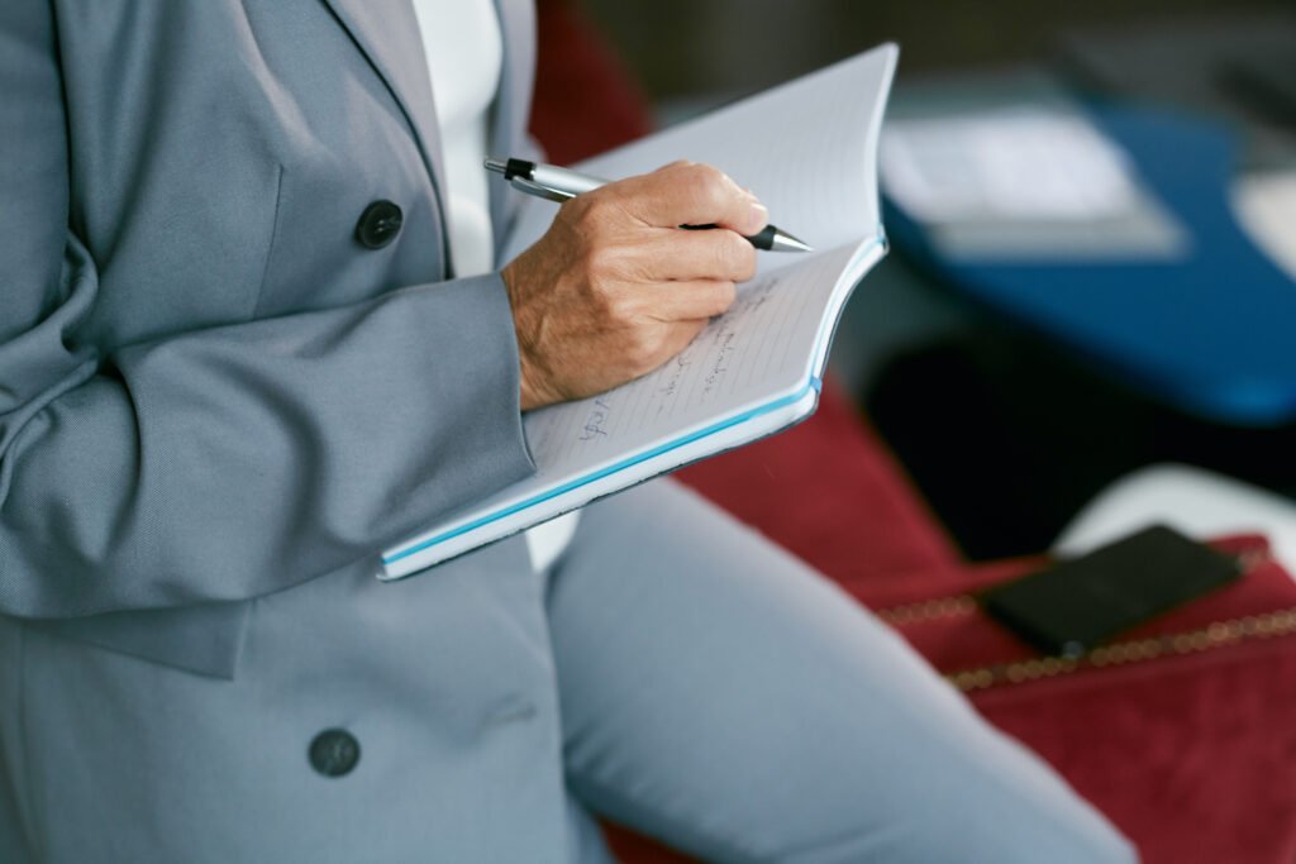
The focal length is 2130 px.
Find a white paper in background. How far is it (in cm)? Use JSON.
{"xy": [1006, 167], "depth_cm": 174.2}
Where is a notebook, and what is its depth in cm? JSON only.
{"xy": [733, 347], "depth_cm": 78.5}
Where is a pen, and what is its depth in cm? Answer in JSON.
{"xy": [585, 182], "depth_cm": 84.0}
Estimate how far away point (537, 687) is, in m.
0.883
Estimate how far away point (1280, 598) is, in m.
1.105
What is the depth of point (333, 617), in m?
0.843
